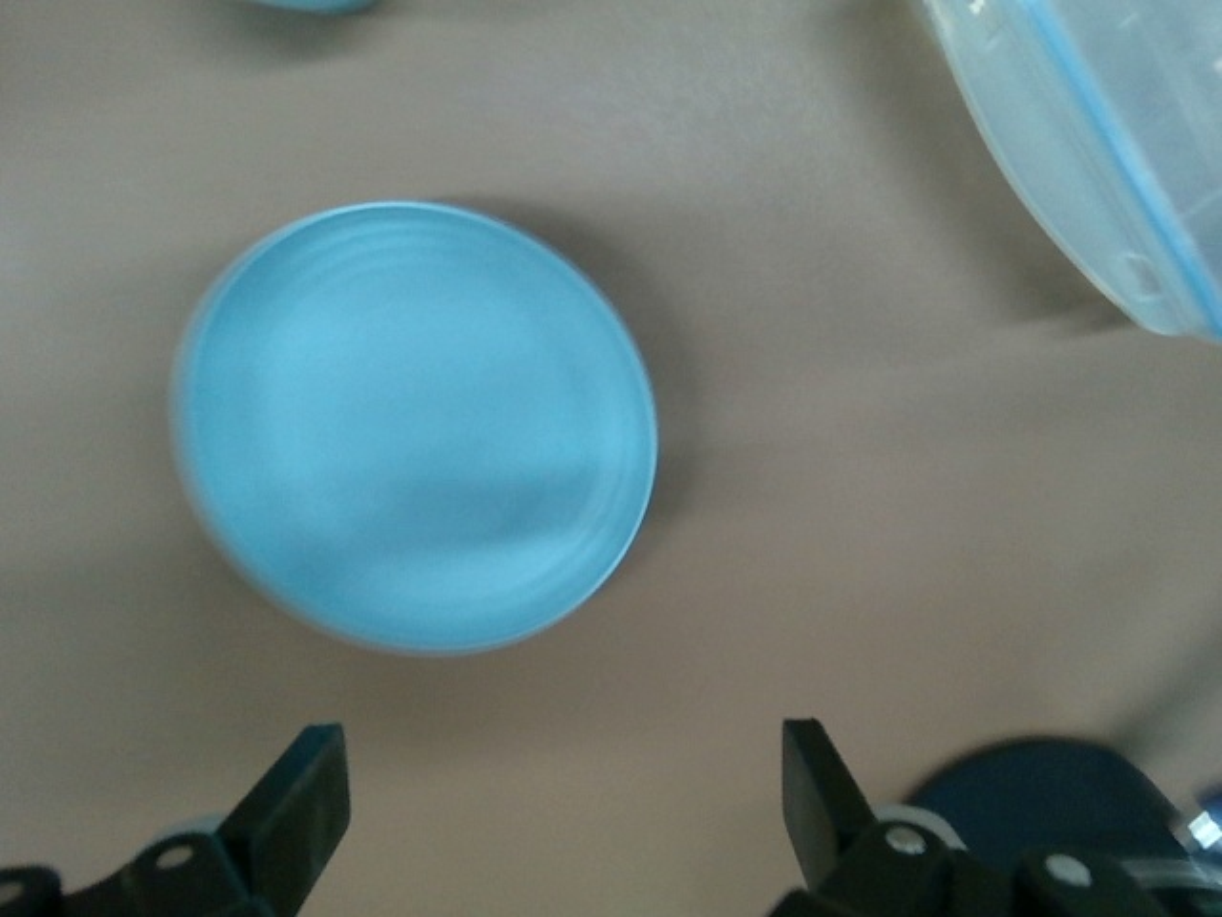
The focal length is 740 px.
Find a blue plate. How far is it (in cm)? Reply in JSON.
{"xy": [421, 423], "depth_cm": 32.9}
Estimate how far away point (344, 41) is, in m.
0.275
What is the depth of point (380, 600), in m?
0.356
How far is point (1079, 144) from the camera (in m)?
0.232
